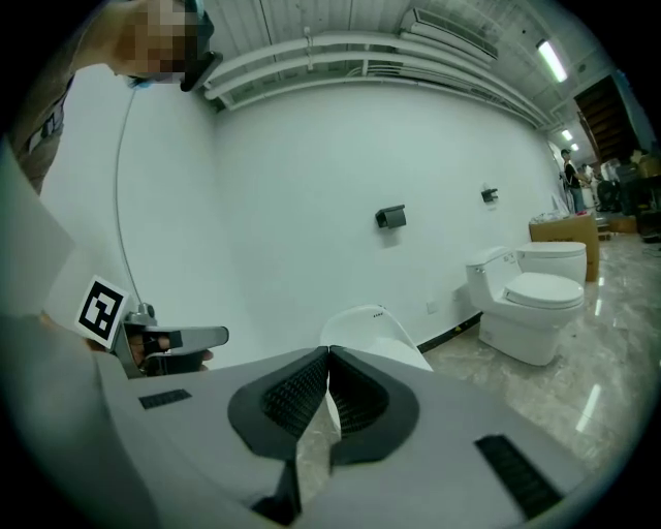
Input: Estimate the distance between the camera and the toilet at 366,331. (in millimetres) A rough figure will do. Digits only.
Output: 689
